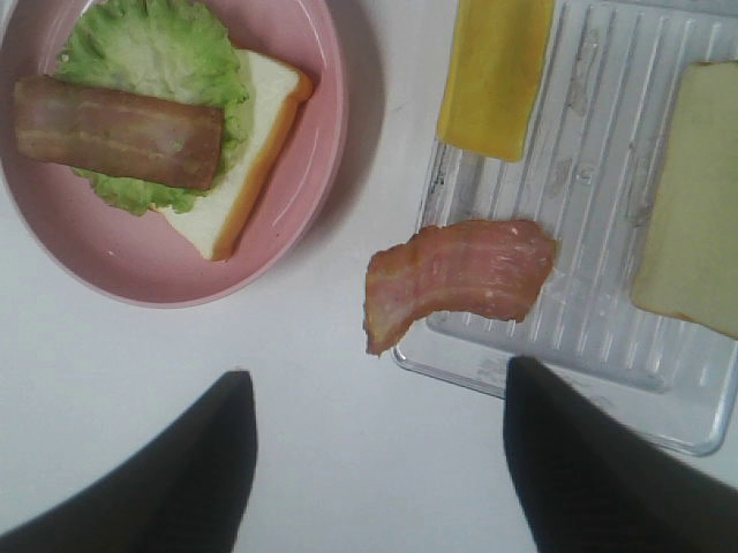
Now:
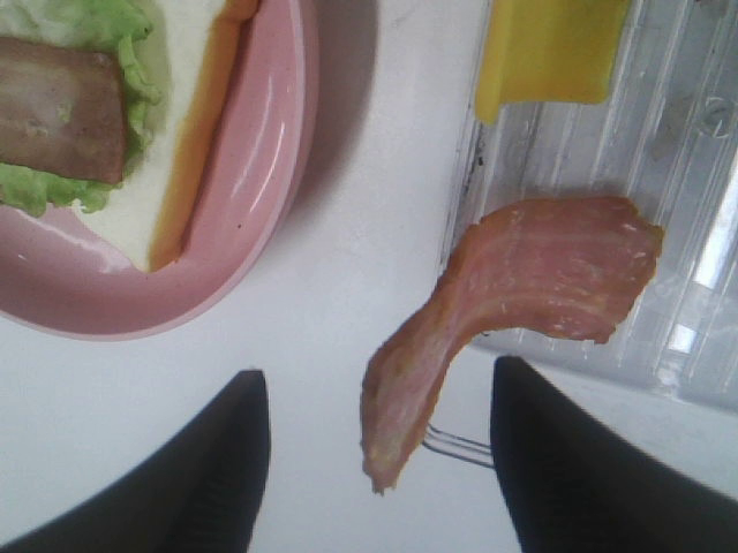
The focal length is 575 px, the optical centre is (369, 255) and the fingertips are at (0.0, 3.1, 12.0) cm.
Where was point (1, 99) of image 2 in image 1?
[136, 135]
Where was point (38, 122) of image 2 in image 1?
[158, 150]
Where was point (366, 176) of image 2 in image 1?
[368, 206]
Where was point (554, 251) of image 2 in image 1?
[488, 256]
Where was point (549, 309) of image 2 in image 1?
[485, 297]
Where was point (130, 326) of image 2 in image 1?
[187, 297]
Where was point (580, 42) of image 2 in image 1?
[502, 124]
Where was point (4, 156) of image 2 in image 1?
[127, 171]
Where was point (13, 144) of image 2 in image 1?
[137, 164]
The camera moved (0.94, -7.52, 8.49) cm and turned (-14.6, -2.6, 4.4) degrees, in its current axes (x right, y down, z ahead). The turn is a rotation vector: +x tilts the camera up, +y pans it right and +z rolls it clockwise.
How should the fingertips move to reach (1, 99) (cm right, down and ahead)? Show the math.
Match in image 1: (136, 135)
Lens distortion: small
Without the rotation = (136, 135) rotated by (14.6, 2.6, -4.4) degrees = (132, -7)
Disparity in x = 132 - 1 = 131 px
Pixels from centre = 132 - 369 = -237 px
Depth = (focal length * move right - pixels from centre * move ahead) / disparity = (575 * 0.94 - (-237) * 8.49) / 131 = (540.5 - (-2012.13)) / 131 = 2552.63 / 131 = 19.5 cm
Right of the camera: about -12.3 cm
Down from the camera: about -5.2 cm
From the fingertips = (right, down, depth) - fingertips = (-12.3, -5.2, 19.5) - (0.0, 3.1, 12.0) = (-12.3, -8.3, 7.5) cm
Between the fingers? no
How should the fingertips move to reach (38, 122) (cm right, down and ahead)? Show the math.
Match in image 1: (158, 150)
Lens distortion: small
Without the rotation = (158, 150) rotated by (14.6, 2.6, -4.4) degrees = (158, 8)
Disparity in x = 158 - 38 = 120 px
Pixels from centre = 158 - 369 = -211 px
Depth = (focal length * move right - pixels from centre * move ahead) / disparity = (575 * 0.94 - (-211) * 8.49) / 120 = (540.5 - (-1791.39)) / 120 = 2331.89 / 120 = 19.4 cm
Right of the camera: about -11.0 cm
Down from the camera: about -4.4 cm
From the fingertips = (right, down, depth) - fingertips = (-11.0, -4.4, 19.4) - (0.0, 3.1, 12.0) = (-11.0, -7.5, 7.4) cm
Between the fingers? no
